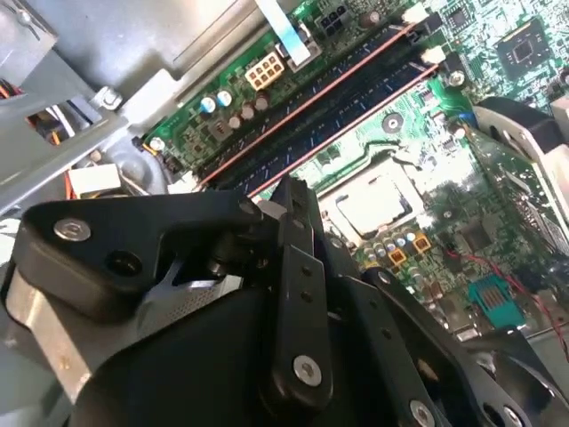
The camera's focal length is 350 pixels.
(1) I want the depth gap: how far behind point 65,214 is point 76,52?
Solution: around 13 centimeters
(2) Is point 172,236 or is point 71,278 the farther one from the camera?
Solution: point 172,236
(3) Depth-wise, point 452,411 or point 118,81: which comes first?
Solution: point 452,411
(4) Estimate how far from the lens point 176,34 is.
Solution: around 20 centimeters
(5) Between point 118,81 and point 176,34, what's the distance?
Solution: around 5 centimeters
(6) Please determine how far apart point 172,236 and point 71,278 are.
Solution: around 3 centimeters
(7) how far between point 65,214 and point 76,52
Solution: around 18 centimeters
